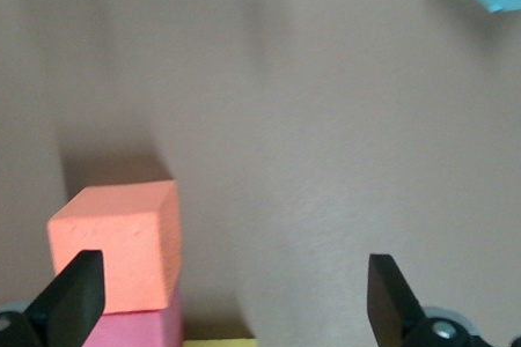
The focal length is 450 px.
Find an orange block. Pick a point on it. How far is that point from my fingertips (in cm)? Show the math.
Where the fingertips would meet: pixel (237, 277), depth ≈ 16.4 cm
Orange block: pixel (129, 221), depth ≈ 24.8 cm
Forward = object depth − fingertip depth = 24.8 − 16.4 = 8.4 cm
Right of the fingertips ≈ -6.5 cm
Down from the fingertips ≈ 0.1 cm
Straight-line distance = √(forward² + right² + down²) = √(8.4² + (-6.5)² + 0.1²) = 10.6 cm
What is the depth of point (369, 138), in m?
0.306
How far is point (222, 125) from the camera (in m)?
0.301
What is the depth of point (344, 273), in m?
0.320
